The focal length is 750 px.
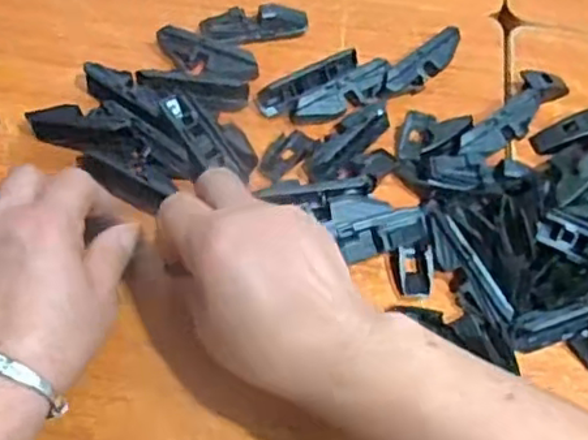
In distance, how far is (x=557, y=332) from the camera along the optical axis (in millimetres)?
418

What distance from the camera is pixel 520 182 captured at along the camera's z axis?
17.65 inches

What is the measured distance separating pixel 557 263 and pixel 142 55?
0.980ft

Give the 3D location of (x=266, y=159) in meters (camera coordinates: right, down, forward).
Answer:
(-0.017, -0.038, 0.469)

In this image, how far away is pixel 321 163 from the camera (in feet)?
1.524

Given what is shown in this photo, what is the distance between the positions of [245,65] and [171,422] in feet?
0.793

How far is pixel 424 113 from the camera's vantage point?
50.0 cm

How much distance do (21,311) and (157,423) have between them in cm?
10.0

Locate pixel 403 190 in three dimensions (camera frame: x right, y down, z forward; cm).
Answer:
(6.7, -1.8, 46.7)

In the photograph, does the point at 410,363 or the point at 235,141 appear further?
the point at 235,141

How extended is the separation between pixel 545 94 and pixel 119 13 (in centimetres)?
30.2

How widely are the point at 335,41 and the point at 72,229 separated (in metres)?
0.265

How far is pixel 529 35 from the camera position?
1.786 ft

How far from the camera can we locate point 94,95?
0.496m

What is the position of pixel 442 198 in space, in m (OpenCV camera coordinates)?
(0.088, -0.013, 0.456)

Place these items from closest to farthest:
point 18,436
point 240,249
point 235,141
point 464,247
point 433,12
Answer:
point 18,436 < point 240,249 < point 464,247 < point 235,141 < point 433,12

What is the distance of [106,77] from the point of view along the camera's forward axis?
0.476 metres

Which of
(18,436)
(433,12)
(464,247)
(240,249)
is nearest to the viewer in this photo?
(18,436)

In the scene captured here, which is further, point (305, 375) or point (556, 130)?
point (556, 130)

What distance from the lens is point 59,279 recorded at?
33.1 centimetres

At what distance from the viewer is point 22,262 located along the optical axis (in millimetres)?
325

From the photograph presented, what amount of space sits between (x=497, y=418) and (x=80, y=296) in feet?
0.613

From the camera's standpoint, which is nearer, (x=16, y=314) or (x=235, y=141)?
(x=16, y=314)
